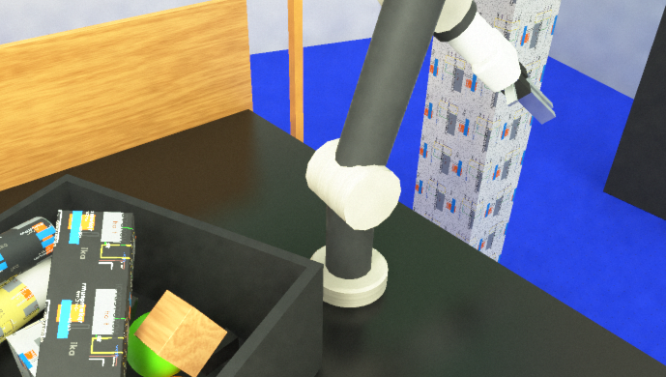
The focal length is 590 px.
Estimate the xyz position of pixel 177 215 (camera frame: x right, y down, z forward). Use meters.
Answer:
(-0.194, 0.033, 0.734)

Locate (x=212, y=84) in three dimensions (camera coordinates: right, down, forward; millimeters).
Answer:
(-261, -224, 1278)

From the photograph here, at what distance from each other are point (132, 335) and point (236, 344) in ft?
0.52

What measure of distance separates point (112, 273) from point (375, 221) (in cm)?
34.8

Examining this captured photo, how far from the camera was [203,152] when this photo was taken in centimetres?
120.3

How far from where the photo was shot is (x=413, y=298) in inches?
34.01

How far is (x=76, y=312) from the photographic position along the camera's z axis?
539 mm

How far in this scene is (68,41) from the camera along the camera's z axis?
103.8cm

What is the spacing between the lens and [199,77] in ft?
4.10

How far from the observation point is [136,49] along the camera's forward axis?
1.13 meters

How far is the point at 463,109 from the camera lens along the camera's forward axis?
189.2cm

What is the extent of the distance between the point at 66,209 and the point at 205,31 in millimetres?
546

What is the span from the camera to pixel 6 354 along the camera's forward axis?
751 millimetres

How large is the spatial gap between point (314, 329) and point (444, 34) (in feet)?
1.39
